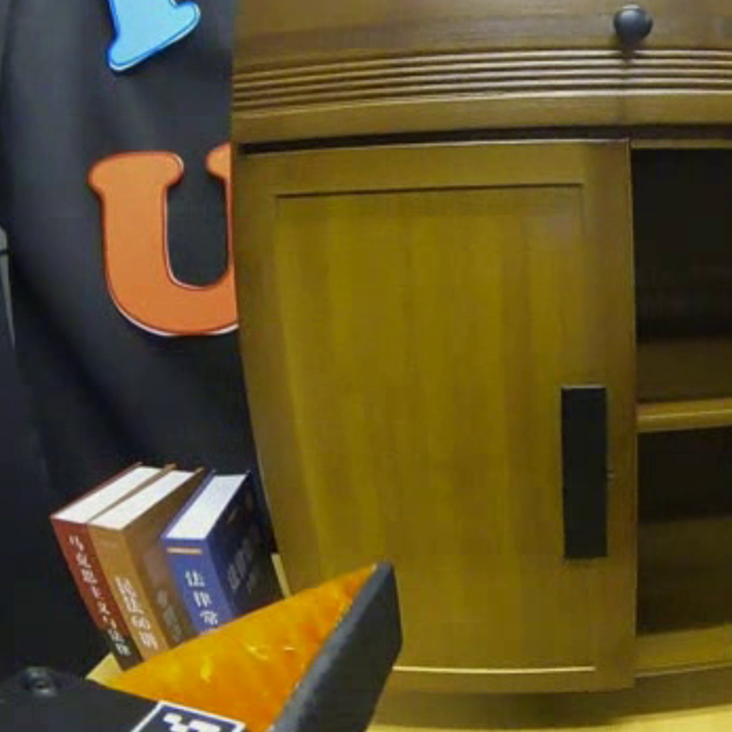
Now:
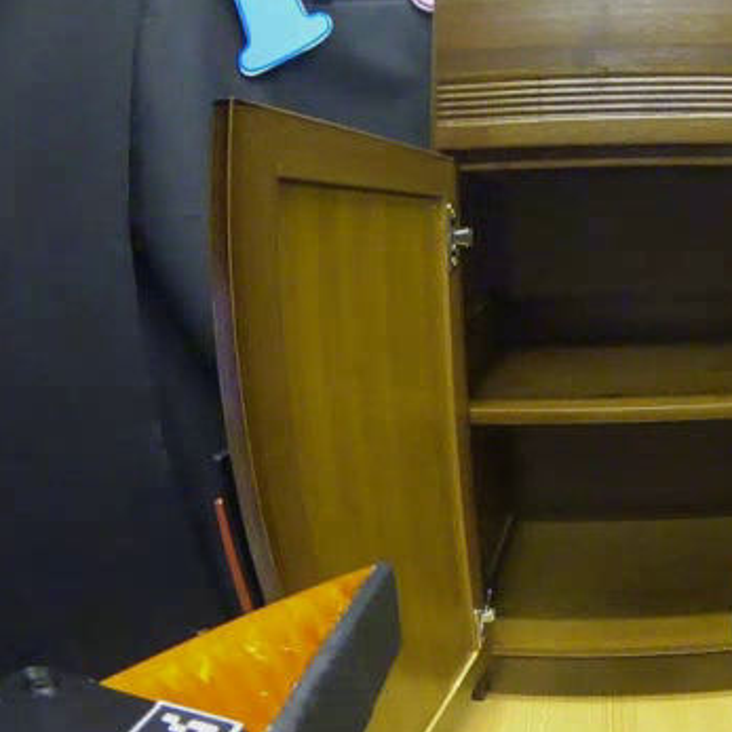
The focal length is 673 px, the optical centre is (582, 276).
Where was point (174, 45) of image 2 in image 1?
[46, 42]
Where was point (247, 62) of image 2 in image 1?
[116, 56]
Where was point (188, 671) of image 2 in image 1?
on the gripper
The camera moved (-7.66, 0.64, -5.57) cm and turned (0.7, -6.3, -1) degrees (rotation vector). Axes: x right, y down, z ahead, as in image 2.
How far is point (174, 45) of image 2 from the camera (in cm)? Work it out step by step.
In image 1: (46, 42)
Lens distortion: too large to triangulate
Estimated depth ≈ 88.4 cm
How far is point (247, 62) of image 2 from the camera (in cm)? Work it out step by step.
In image 1: (116, 56)
Lens distortion: too large to triangulate
Estimated depth ≈ 91.3 cm
